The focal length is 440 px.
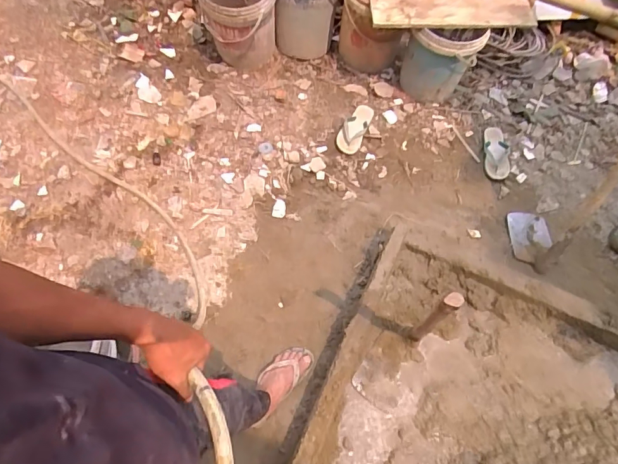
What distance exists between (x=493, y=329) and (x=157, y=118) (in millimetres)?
1497

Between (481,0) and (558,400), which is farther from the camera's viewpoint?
(481,0)

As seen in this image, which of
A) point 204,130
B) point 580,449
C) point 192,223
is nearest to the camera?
point 580,449

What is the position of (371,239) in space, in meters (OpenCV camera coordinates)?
(0.230, 0.029, 1.604)

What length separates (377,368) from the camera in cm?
137.1

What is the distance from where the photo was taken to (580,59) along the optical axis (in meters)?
2.006

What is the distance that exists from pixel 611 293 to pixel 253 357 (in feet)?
4.268

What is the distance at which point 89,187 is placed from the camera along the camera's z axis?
160.9 centimetres

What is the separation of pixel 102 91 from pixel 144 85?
6.36 inches

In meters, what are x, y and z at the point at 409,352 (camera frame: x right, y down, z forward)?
(0.324, 0.384, 1.391)

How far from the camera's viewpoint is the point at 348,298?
1.443 m

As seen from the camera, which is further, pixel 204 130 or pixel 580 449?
pixel 204 130

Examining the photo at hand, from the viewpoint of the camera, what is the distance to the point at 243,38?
5.758 ft

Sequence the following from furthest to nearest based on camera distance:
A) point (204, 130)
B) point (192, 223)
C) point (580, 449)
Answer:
1. point (204, 130)
2. point (192, 223)
3. point (580, 449)

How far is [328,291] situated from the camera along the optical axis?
1463 mm

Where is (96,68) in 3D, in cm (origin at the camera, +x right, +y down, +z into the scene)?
(-90.4, -69.8, 190.7)

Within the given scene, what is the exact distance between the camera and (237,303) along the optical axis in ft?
4.775

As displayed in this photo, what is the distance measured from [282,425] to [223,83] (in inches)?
55.64

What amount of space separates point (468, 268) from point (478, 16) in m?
0.944

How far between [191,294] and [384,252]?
2.134 ft

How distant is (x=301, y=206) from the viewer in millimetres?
1673

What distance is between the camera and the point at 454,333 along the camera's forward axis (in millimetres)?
1408
